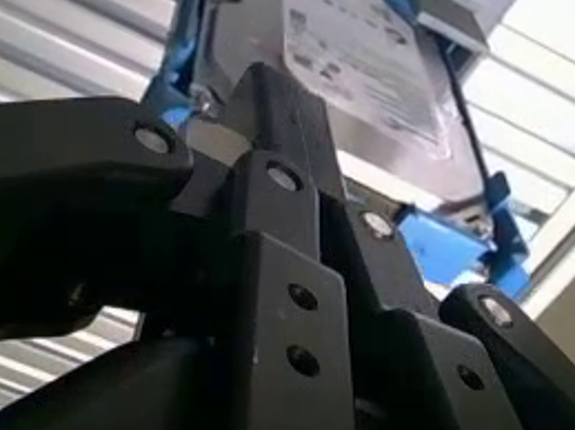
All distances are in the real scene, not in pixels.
Question: Kindly provide the distance between pixel x=507, y=58 and pixel x=32, y=74. Say it as you would aloud.
Answer: two hundred twelve millimetres

Question: I need to know: is pixel x=562, y=60 over 200 millimetres from the camera?
Answer: yes

Question: distance from camera to pixel x=314, y=271? Say it as you would aloud.
Answer: ninety-nine millimetres

Question: Find the distance between pixel x=345, y=233 and the camera. Say it as you would aloud.
Answer: one hundred twenty-one millimetres

Question: How distant is pixel x=314, y=271 from pixel x=105, y=408? Say it as you would aloud.
Answer: thirty-one millimetres

Question: How far back from the lens is pixel x=507, y=58? Say it as you would aloud.
Answer: three hundred ninety millimetres

Question: So how far away from us is pixel x=105, y=408 in this picture? Say it as you would aloud.
Answer: seventy-seven millimetres

Question: Length of the straight line joining pixel x=345, y=233 and pixel x=152, y=63? Say it as you would aloud.
Answer: two hundred eighty-one millimetres

